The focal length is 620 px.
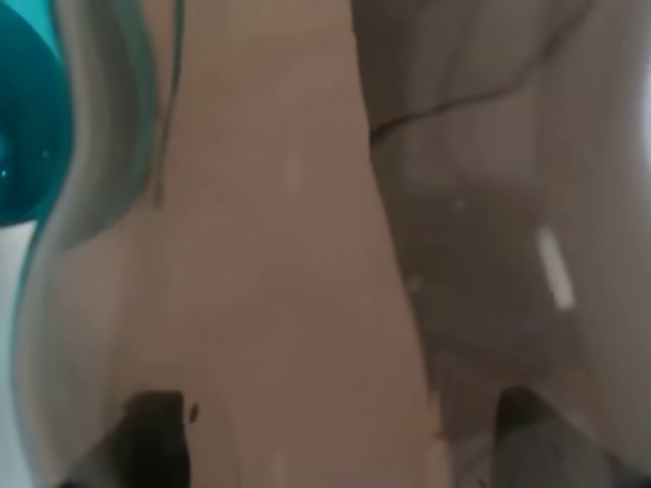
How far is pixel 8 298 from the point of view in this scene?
0.219 meters

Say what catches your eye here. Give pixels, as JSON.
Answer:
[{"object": "teal cup", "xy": [24, 123]}]

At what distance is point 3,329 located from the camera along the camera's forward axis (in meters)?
0.219
